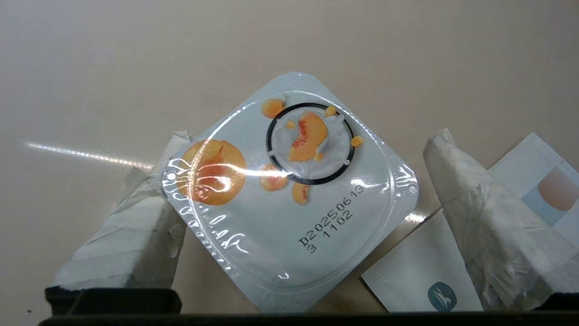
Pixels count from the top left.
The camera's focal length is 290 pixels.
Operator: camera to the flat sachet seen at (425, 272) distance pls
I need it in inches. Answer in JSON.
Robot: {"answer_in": 5.3}
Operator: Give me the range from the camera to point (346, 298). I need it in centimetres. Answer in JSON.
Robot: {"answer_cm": 13.7}
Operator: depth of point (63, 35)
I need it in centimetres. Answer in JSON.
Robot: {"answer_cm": 18.5}
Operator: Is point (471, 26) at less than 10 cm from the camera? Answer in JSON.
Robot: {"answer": false}
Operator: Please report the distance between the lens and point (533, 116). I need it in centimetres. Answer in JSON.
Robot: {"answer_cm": 16.6}
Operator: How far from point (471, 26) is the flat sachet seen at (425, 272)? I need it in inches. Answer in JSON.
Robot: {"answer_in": 6.2}
